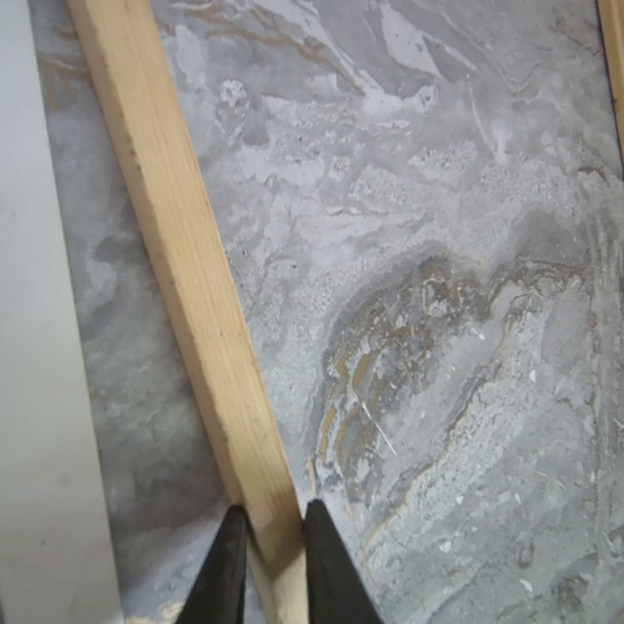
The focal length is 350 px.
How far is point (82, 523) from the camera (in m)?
0.090
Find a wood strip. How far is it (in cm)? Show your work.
Position in the image: (117, 27)
Edge pixels: (169, 316), (236, 295)
Size in pixels = sqrt((236 - 169)^2 + (316 - 295)^2) = 70 px
True size: about 1.9 cm
Distance = focal length * true size / size in pixels = 350 * 1.9 / 70 = 9.5 cm
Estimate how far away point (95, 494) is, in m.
0.092
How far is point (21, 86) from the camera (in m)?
0.087
